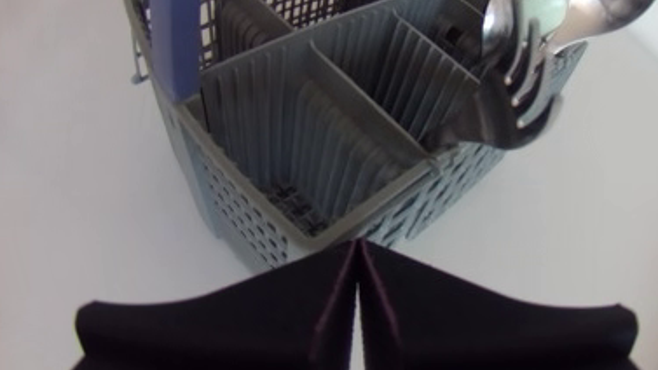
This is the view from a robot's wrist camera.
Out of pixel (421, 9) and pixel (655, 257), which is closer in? pixel (421, 9)
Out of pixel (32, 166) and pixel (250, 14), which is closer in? pixel (250, 14)
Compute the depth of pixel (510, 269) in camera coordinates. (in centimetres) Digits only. 23.7
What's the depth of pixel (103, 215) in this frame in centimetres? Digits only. 22.2
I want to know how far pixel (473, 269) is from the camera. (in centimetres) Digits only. 23.5
